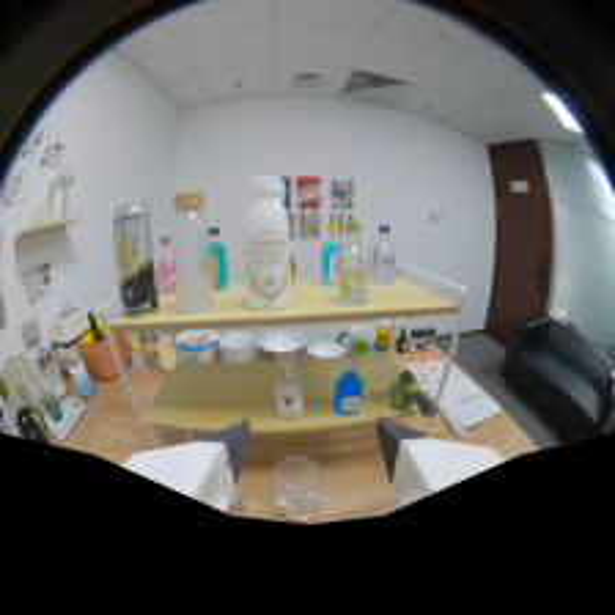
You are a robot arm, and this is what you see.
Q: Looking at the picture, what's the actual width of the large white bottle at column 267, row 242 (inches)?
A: 1.9
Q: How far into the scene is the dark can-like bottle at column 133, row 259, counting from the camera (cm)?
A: 22.7
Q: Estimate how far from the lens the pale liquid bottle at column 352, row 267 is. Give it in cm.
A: 26.5
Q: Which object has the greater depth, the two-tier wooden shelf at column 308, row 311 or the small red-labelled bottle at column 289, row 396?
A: small red-labelled bottle
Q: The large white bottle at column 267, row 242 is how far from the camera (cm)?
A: 24.2
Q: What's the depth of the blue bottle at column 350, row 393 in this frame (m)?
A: 0.317
